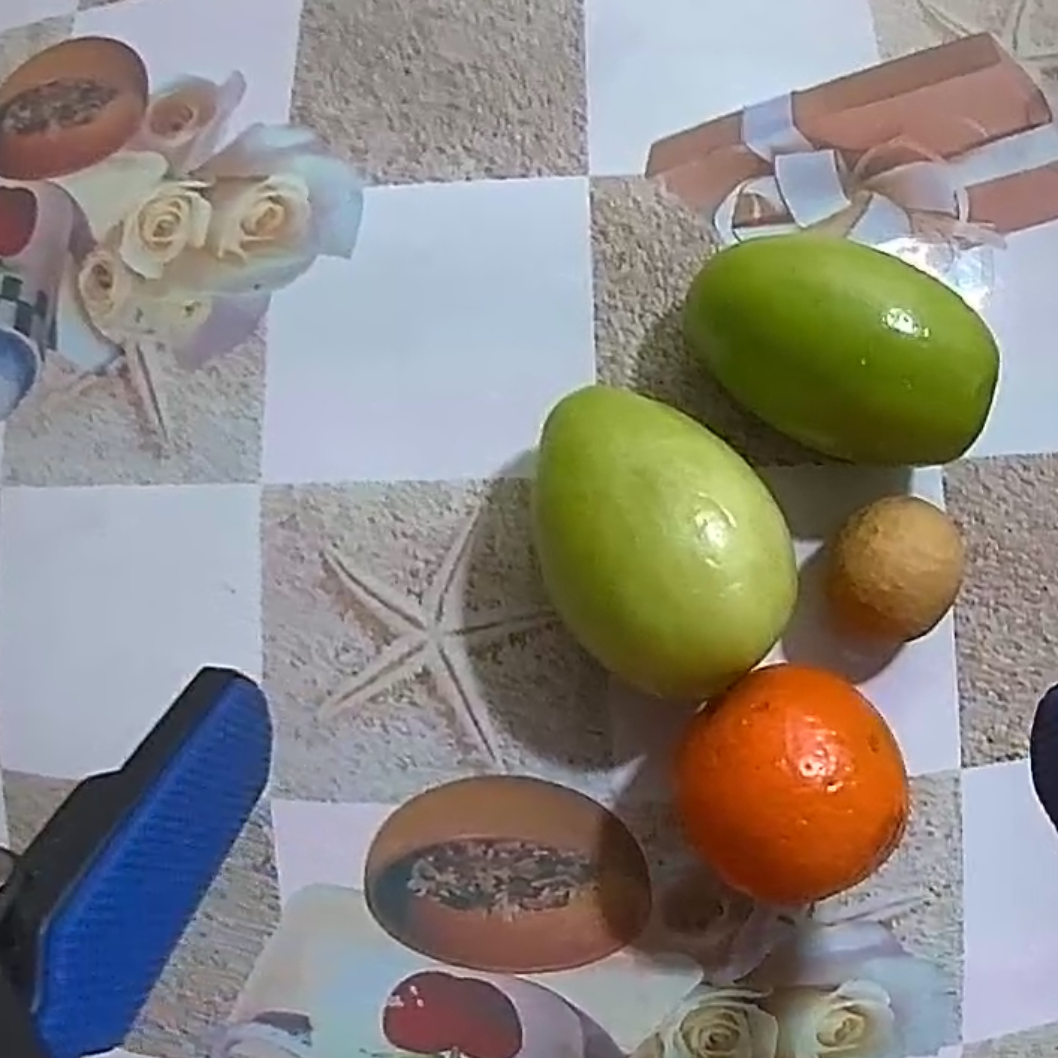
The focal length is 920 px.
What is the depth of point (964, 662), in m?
0.17
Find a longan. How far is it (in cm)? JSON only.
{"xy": [894, 566], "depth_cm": 14.7}
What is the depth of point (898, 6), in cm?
19.8
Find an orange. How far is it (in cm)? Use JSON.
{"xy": [789, 778], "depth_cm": 12.8}
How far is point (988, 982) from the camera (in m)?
0.15
